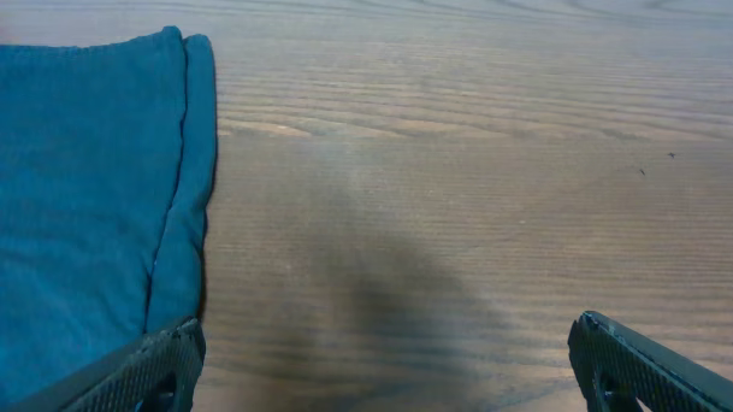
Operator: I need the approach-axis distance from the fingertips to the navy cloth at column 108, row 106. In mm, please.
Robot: Approximately 232 millimetres
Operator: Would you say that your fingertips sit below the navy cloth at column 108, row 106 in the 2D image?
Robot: Yes
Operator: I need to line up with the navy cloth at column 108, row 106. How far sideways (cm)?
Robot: Left 21.9 centimetres
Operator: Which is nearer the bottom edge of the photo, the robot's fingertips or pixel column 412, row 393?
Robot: Pixel column 412, row 393
